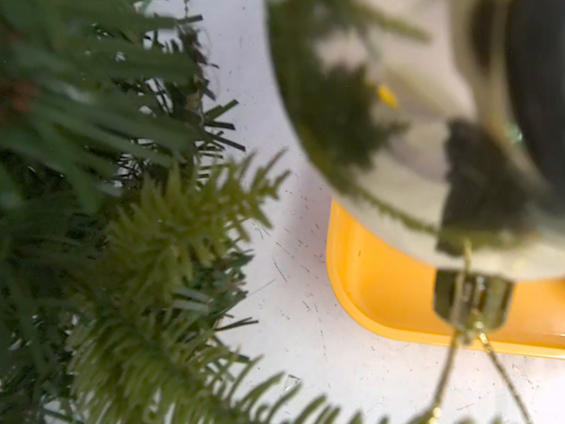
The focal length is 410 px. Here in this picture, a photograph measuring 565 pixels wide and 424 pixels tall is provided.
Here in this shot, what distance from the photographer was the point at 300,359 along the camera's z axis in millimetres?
300

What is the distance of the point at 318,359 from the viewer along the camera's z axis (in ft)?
0.976

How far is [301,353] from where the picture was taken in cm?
30.1

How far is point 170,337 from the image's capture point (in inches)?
3.94

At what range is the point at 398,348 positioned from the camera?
0.950 feet

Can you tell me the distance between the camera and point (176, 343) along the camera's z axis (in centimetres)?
10.0

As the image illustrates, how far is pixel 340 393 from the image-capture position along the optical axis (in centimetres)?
28.6

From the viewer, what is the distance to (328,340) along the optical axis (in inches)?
11.84
